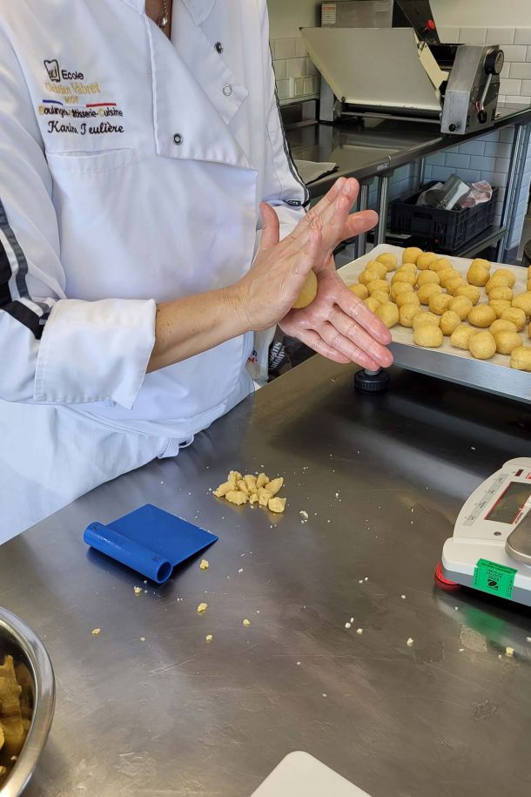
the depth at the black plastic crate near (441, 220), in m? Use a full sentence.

From where the picture was taken, the black plastic crate near (441, 220) is about 4.7 metres away.

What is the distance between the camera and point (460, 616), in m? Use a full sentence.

Seen from the camera, point (460, 616) lies at a depth of 1.7 metres.

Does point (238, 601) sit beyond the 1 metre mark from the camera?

Yes.

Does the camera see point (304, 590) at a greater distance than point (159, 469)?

No.

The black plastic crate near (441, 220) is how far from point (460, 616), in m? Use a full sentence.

The direct distance between point (460, 616) and the black plastic crate near (441, 220) works out to 3.3 metres.

